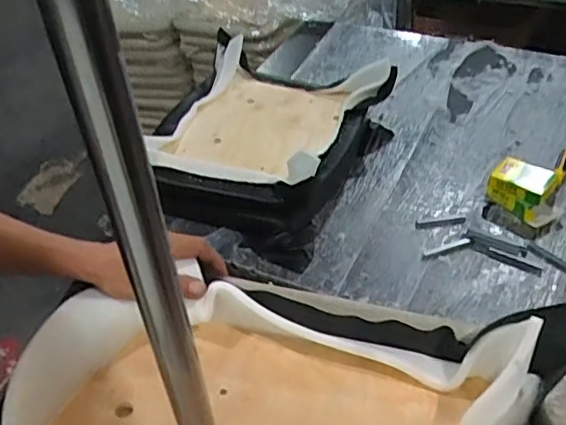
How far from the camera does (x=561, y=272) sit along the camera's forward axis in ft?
3.659

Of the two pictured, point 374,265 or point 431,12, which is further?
point 431,12

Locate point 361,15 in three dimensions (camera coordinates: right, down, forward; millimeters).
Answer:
(299, -752, 2296)

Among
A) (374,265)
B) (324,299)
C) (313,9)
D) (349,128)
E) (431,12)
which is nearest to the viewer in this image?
(324,299)

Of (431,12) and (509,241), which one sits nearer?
(509,241)

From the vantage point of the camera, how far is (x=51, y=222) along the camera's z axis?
8.024 feet

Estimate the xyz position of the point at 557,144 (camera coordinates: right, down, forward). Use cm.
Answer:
(65.0, -16.0, 142.2)

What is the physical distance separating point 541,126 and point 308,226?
25.21 inches

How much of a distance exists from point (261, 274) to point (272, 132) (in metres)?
0.339

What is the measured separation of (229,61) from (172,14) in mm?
684

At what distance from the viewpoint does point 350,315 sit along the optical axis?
0.618 meters

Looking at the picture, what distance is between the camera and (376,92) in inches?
54.10

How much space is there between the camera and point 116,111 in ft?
0.633

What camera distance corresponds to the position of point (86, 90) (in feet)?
0.609

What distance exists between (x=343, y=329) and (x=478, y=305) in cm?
55.2

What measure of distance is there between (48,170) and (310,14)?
1334mm

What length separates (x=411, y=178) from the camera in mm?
1349

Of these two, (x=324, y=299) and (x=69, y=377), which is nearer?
(x=69, y=377)

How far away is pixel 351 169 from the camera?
4.425 ft

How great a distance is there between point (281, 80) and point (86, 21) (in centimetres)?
137.3

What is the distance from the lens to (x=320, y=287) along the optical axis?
3.755 ft

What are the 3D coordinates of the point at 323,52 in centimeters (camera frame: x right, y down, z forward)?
(11.9, -47.4, 178.1)

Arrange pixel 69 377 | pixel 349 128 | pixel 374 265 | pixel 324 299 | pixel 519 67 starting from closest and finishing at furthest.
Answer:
pixel 69 377 < pixel 324 299 < pixel 374 265 < pixel 349 128 < pixel 519 67
